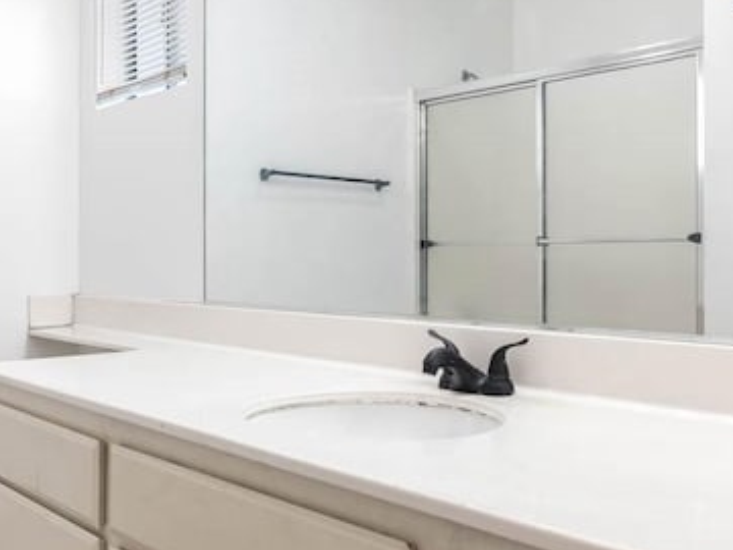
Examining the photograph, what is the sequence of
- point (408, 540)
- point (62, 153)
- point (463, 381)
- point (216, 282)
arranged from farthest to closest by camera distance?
1. point (62, 153)
2. point (216, 282)
3. point (463, 381)
4. point (408, 540)

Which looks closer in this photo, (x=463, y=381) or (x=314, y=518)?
(x=314, y=518)

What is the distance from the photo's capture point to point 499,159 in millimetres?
1748

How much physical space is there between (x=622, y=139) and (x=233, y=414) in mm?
926

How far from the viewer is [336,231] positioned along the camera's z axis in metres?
1.99

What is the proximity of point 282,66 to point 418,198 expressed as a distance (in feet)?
1.97

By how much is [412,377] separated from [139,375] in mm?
561

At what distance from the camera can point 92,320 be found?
268cm

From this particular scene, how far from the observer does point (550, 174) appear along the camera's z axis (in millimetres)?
1633

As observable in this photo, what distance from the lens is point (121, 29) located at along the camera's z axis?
104 inches

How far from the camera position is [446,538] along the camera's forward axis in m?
0.77

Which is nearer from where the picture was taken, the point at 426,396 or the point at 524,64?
the point at 426,396

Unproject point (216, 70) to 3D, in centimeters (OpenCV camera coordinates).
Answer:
(-42, -59, 222)

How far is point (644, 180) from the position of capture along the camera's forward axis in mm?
1414

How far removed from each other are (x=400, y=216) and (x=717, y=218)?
83 centimetres

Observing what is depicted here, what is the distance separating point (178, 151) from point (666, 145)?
1502 mm

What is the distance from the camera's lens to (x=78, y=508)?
136cm

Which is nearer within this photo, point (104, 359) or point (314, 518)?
point (314, 518)

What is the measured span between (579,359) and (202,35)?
1.54m

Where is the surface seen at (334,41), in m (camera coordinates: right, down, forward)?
(-0.08, -0.63, 2.05)

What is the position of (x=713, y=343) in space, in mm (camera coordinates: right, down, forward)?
(530, 105, 1100)

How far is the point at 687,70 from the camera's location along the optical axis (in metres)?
1.32

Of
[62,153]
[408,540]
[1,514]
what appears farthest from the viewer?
[62,153]
